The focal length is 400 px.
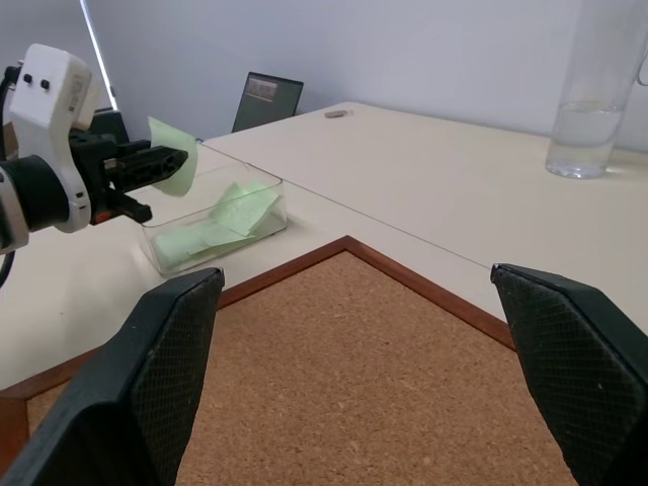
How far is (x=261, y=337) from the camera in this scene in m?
0.273

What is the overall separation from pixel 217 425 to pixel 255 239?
22.1 centimetres

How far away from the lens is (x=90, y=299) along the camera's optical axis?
13.24 inches

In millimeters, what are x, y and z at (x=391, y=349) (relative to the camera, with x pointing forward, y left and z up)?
(253, -46, -68)

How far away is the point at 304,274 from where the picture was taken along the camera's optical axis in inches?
13.13

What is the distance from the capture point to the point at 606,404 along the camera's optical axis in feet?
0.204

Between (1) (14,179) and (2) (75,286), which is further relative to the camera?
(2) (75,286)

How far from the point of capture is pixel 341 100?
93.5 centimetres

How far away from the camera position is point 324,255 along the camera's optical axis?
0.354m

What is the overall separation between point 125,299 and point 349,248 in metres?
0.197

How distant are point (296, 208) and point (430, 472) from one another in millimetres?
330

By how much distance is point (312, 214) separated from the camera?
452mm

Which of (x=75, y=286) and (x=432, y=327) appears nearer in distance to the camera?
(x=432, y=327)

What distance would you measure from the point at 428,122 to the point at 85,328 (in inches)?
25.29

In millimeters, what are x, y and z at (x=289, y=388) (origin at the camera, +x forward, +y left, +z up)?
(234, 18, -85)

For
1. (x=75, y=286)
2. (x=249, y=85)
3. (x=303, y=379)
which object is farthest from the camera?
(x=249, y=85)

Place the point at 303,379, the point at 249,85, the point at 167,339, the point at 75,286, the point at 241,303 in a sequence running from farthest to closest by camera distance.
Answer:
1. the point at 249,85
2. the point at 75,286
3. the point at 241,303
4. the point at 303,379
5. the point at 167,339

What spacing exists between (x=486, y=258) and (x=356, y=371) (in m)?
0.178

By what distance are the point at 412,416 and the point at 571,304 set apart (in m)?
0.161

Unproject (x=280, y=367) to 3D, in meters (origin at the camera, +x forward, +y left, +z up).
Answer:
(0.248, 0.024, -0.077)

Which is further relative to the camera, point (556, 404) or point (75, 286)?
point (75, 286)

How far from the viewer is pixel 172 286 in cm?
8.3

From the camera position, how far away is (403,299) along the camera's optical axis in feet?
0.968
